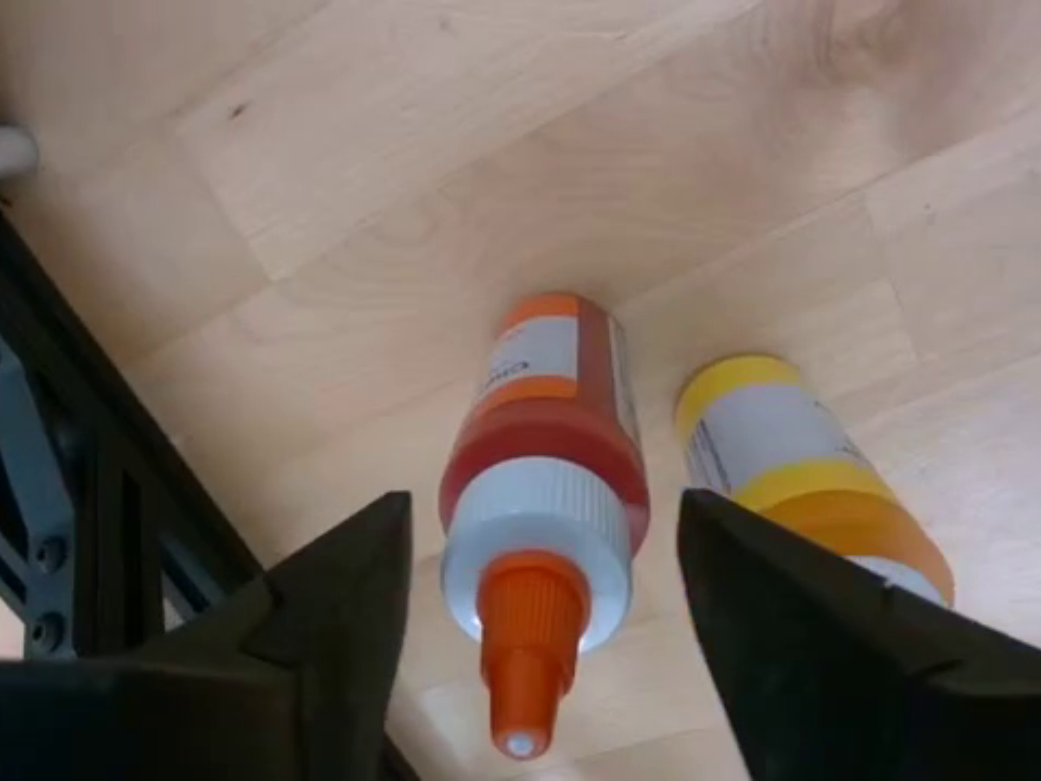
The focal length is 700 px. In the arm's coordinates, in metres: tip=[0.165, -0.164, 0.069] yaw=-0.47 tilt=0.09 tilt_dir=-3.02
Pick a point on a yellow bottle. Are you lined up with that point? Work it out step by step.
Yellow bottle: pixel (799, 482)
Spot straight below the gripper: (524, 520)
Offset right in the image ≈ 0.048 m
Offset up in the image ≈ -0.001 m
Image right, in the arm's axes = (cos(yaw), sin(yaw)) = (cos(-0.47), sin(-0.47)) = (0.892, -0.453)
Image up, in the arm's axes = (-sin(yaw), cos(yaw)) = (0.453, 0.892)
Move = offset right · image right + offset up · image up = 0.048 · (0.892, -0.453) + (-0.001) · (0.453, 0.892) = (0.042, -0.023) m
Goal = tip + move = (0.165, -0.164) + (0.042, -0.023) = (0.207, -0.187) m
Length of the move = √(0.042² + (-0.023)²) = 0.048 m
Lined up (within 0.02 m)? 0.048 ≥ 0.02, so no
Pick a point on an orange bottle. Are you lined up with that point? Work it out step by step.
Orange bottle: pixel (541, 489)
Spot straight below the gripper: (524, 520)
Offset right in the image ≈ 0.002 m
Offset up in the image ≈ 0.010 m
Image right, in the arm's axes = (cos(yaw), sin(yaw)) = (cos(-0.47), sin(-0.47)) = (0.892, -0.453)
Image up, in the arm's axes = (-sin(yaw), cos(yaw)) = (0.453, 0.892)
Move = offset right · image right + offset up · image up = 0.002 · (0.892, -0.453) + 0.010 · (0.453, 0.892) = (0.006, 0.008) m
Goal = tip + move = (0.165, -0.164) + (0.006, 0.008) = (0.171, -0.156) m
Length of the move = √(0.006² + 0.008²) = 0.010 m
Lined up (within 0.02 m)? 0.010 < 0.02, so yes
